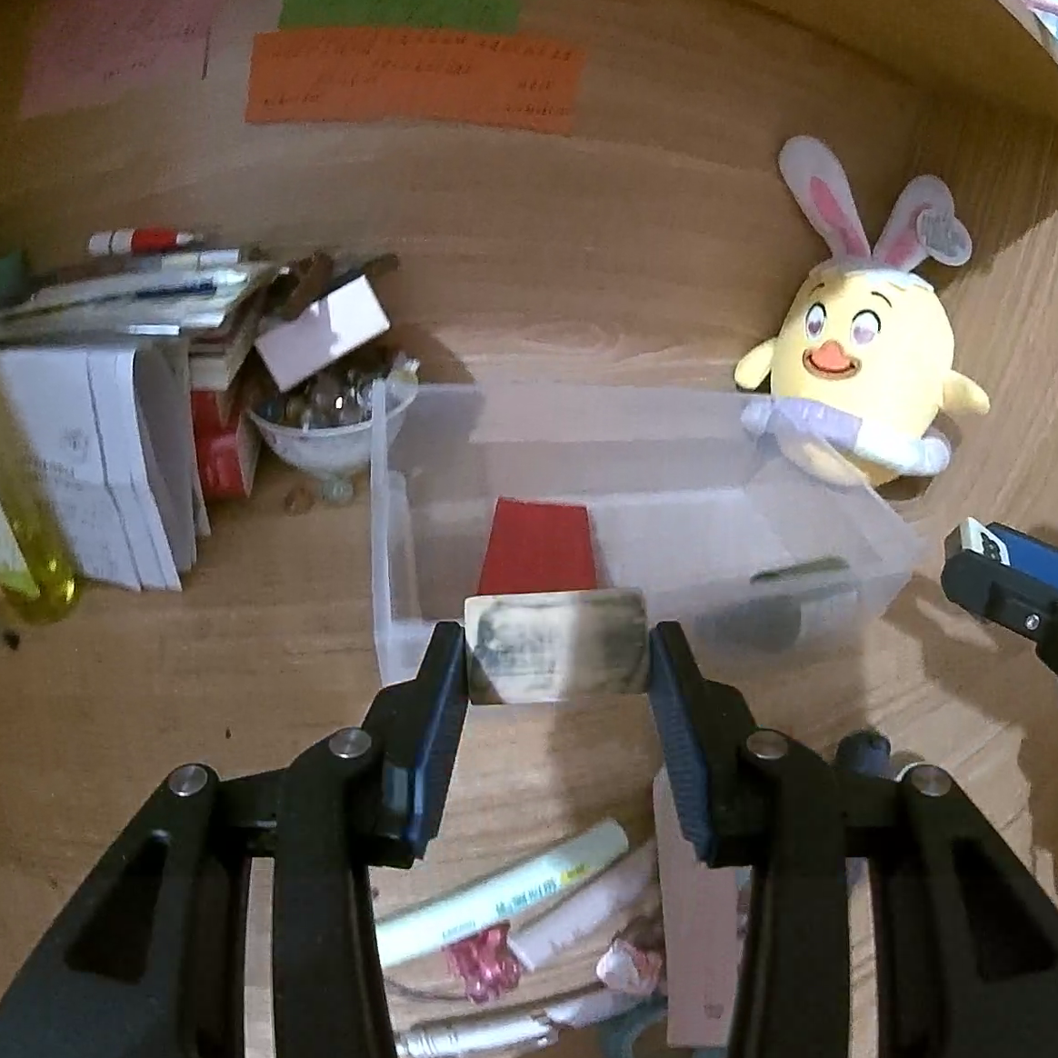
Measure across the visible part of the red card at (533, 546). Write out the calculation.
Real size ≈ 5.7 cm
Endpoints: (487, 546), (594, 546)
Size in the image = 594 − 487 = 107 px
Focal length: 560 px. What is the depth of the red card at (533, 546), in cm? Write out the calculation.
Depth = focal length × real size ÷ size in the image = 560 × 5.7 ÷ 107 = 29.8 cm
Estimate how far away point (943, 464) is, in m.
0.336
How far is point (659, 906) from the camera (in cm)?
16.2
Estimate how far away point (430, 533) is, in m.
0.306
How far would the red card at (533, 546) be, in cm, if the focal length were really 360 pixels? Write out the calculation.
Depth = focal length × real size ÷ size in the image = 360 × 5.7 ÷ 107 = 19.2 cm
